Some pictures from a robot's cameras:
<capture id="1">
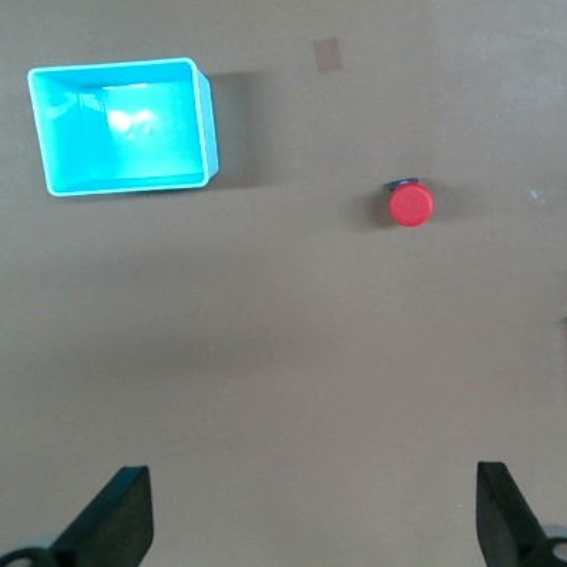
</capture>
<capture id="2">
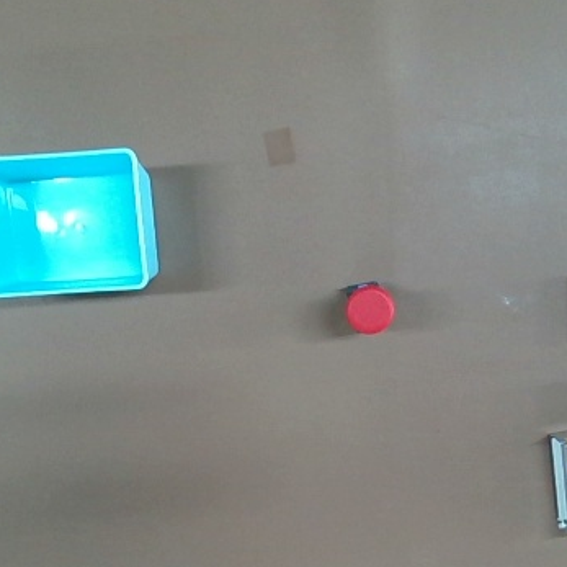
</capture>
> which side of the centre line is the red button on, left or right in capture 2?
right
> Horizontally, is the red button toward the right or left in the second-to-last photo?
right
